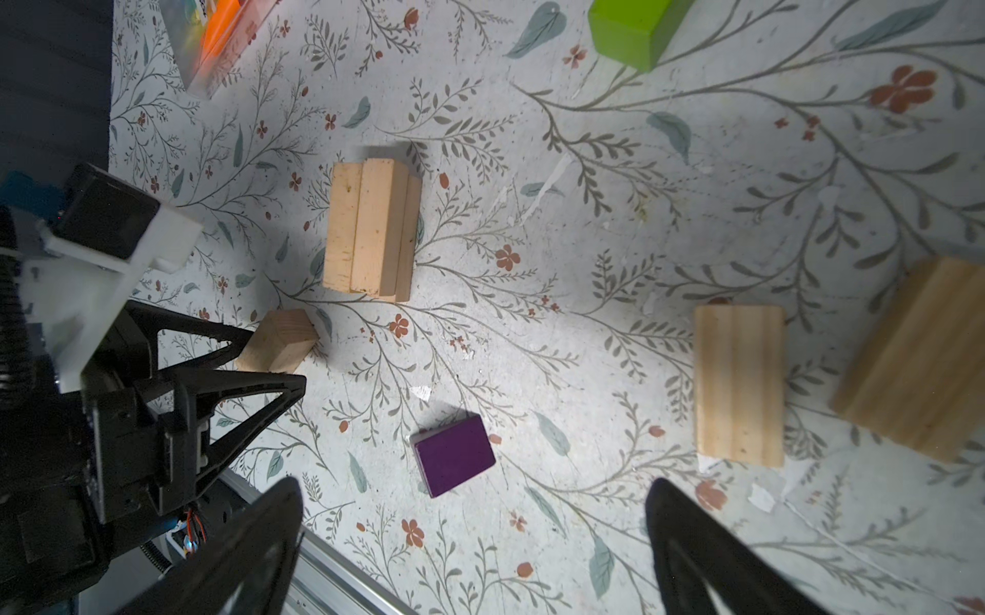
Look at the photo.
<question>To stop the purple block located at column 453, row 451 from being pushed sideways into the lime-green block located at column 634, row 26, which side of the purple block located at column 453, row 451 should a stopper go on, left or right, as the camera sees it?</question>
<answer>right</answer>
<question>If this image loads line by line from the top down, which of the purple block located at column 453, row 451 or the lime-green block located at column 634, row 26 appears on screen first?</question>
<answer>the lime-green block</answer>
<question>With y pointing up, when moving the mouse from the purple block located at column 453, row 451 to the lime-green block located at column 634, row 26, is the vertical offset positive or negative?</question>
<answer>positive</answer>
<question>Suppose the purple block located at column 453, row 451 is centered in the frame; which way should the camera turn to center the lime-green block located at column 634, row 26 instead, right or left?</question>
<answer>right</answer>
